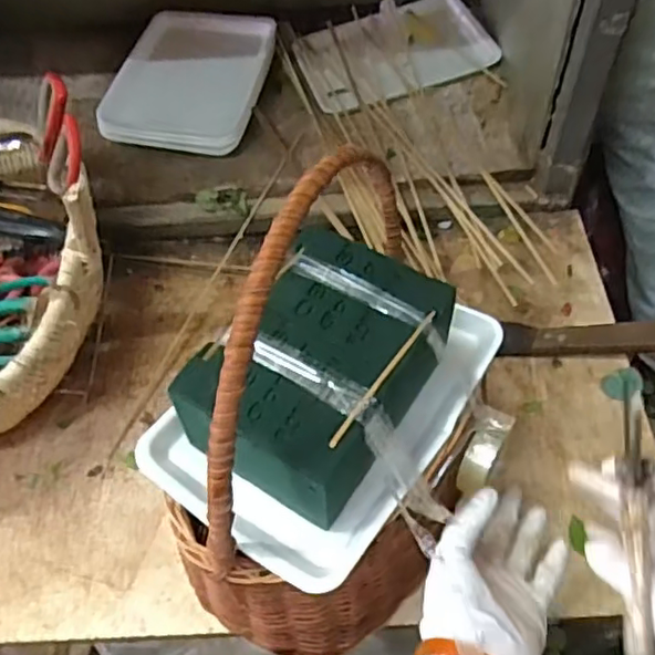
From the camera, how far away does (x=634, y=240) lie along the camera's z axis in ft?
2.972

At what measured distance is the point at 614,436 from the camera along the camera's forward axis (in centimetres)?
61.1

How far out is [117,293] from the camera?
28.91 inches

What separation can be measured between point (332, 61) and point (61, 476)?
23.38 inches

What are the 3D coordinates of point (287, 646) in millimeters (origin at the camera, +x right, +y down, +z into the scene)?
(-29, 226, 487)

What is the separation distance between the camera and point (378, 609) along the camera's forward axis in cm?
49.1

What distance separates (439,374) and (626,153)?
0.484 meters

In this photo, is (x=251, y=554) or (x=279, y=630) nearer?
(x=251, y=554)

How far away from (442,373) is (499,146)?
398mm

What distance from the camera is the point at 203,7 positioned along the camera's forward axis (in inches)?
36.92

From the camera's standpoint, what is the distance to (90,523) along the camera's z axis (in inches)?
22.91

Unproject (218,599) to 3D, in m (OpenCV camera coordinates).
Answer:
(-0.073, 0.183, 0.463)

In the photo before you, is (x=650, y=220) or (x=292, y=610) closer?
(x=292, y=610)

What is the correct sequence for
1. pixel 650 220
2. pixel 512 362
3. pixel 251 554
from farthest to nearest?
pixel 650 220, pixel 512 362, pixel 251 554

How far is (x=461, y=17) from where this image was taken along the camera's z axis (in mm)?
918

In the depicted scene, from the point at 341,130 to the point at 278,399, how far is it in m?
0.510

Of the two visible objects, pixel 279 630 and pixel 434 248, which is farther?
pixel 434 248

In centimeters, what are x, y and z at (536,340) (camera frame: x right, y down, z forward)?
(19.8, 1.2, 65.2)

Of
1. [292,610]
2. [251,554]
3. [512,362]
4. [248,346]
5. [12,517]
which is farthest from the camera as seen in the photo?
[512,362]

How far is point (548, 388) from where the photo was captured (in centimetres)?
63.3

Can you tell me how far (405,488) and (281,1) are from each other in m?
0.785

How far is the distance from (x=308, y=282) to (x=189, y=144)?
412 millimetres

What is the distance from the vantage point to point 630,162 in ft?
2.662
